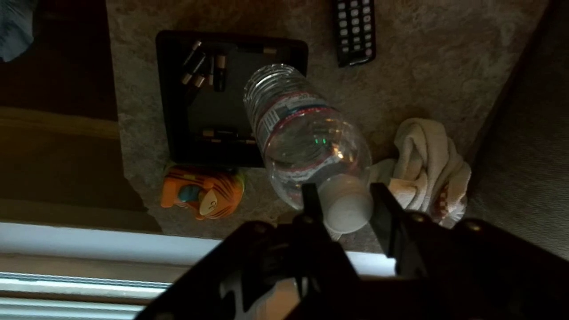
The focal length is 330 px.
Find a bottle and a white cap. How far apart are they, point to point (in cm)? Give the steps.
Bottle: at (313, 146), depth ~ 19.1 cm
White cap: at (346, 201), depth ~ 15.8 cm
Gap across the image ~ 3.2 cm
Depth gap = 19.1 - 15.8 = 3.3 cm
Straight-line distance = sqrt(gap across the image**2 + depth gap**2) = sqrt(3.2**2 + 3.3**2) = 4.6 cm
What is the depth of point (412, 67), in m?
0.439
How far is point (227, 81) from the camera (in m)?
0.428
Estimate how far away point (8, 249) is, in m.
0.627
